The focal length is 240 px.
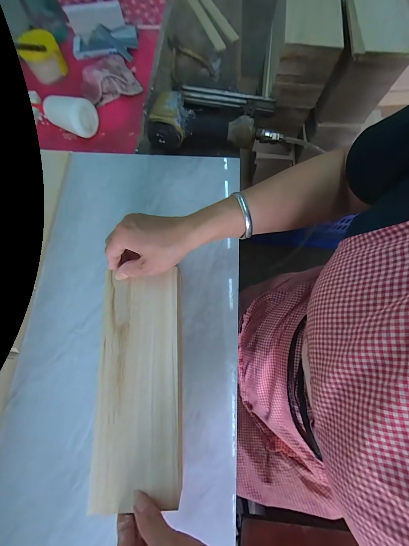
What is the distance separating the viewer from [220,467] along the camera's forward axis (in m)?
0.321

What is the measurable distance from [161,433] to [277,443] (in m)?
0.217

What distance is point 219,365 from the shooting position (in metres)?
0.358

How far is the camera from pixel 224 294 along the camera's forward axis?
39.0 cm

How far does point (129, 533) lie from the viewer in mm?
245

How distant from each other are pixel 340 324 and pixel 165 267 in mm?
195

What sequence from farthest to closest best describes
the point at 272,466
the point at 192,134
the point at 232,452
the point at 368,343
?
the point at 192,134 > the point at 272,466 > the point at 232,452 > the point at 368,343

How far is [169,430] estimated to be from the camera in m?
0.289

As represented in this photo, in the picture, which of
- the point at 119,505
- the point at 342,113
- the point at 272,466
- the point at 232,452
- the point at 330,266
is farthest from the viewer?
the point at 342,113

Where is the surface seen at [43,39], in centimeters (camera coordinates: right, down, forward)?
(-33.9, -49.2, 49.7)

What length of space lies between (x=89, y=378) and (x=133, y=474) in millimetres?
147

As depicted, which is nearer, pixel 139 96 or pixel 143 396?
pixel 143 396

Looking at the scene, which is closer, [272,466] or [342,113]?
[272,466]

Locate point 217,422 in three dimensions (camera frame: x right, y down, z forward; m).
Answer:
(0.019, 0.212, 0.336)

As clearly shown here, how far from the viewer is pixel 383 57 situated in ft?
1.323

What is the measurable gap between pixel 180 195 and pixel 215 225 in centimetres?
18.6

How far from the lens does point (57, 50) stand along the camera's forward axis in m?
0.515

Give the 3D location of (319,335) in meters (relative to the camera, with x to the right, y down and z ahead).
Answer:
(0.099, 0.053, 0.202)

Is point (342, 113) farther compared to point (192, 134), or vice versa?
point (342, 113)

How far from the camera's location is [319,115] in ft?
1.720

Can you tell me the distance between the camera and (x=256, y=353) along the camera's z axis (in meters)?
0.395

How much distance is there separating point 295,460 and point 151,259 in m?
0.384

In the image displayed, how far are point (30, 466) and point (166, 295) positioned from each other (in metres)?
0.303
